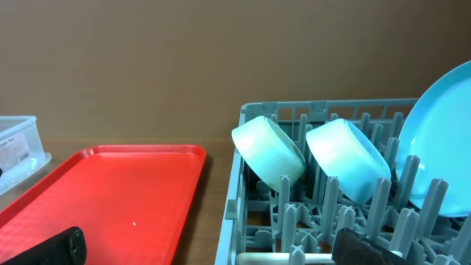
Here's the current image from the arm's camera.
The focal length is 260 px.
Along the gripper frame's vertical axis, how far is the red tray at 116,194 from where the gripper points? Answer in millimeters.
down 194 mm
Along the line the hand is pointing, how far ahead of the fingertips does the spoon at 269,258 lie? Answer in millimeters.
122 mm
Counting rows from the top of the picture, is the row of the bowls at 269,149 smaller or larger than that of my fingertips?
smaller
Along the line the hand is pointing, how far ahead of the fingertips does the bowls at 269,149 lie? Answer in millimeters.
229 mm
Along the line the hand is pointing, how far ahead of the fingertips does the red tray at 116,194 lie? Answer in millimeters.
302 mm
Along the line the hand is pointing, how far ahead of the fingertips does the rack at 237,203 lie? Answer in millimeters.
141 mm
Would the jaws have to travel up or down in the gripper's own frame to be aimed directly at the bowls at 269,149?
down
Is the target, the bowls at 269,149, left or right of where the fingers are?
right
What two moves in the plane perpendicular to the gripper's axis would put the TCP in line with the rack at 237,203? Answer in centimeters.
right 2.6 cm / down 9.0 cm
